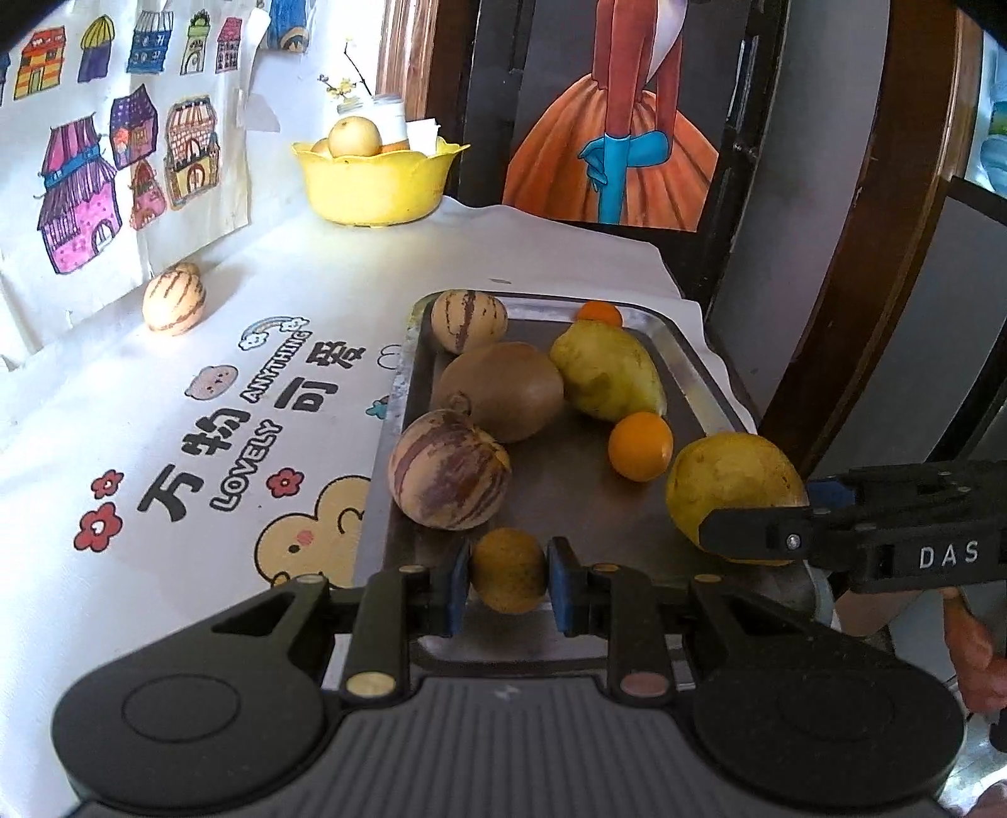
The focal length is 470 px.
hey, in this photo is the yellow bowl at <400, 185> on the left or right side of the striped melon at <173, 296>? Right.
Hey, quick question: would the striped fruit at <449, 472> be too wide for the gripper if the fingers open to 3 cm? Yes.
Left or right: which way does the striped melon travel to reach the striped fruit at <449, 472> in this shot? Right.
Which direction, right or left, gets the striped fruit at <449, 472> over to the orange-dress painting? Right.
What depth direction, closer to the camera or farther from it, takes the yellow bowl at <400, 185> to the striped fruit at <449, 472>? Closer.
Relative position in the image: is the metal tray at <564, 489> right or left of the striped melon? Right.
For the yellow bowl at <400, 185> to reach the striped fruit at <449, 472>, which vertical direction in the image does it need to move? Down.
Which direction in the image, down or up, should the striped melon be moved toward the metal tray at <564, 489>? Down.
